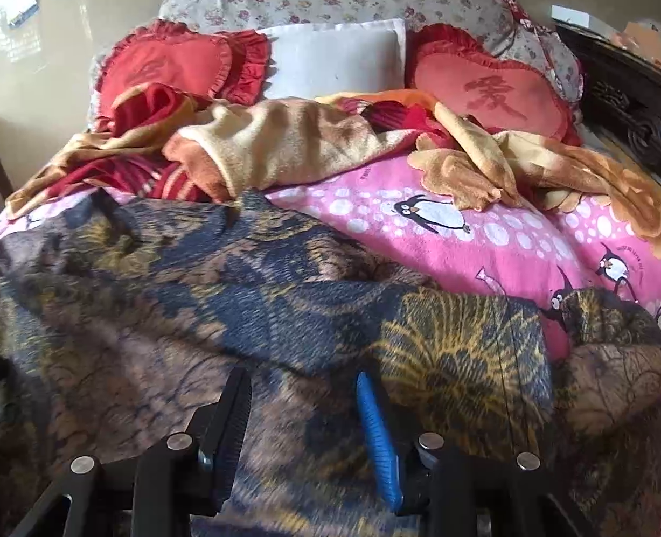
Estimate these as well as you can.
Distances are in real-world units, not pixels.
Give me the direct distance from pixel x=86, y=369 to pixel x=409, y=294. about 166 millimeters
How much deeper does pixel x=468, y=203 sit in the image than pixel x=474, y=264? about 41 millimeters
Range to pixel x=454, y=105? about 563 millimeters
quick check: pixel x=86, y=369 or pixel x=88, y=259 closer to cam? pixel x=86, y=369
What depth does the camera see pixel x=508, y=202 at? about 232 millimeters
Distance of pixel x=409, y=294 from camera < 300 millimeters? Write 1 for yes and 0 for no. 1
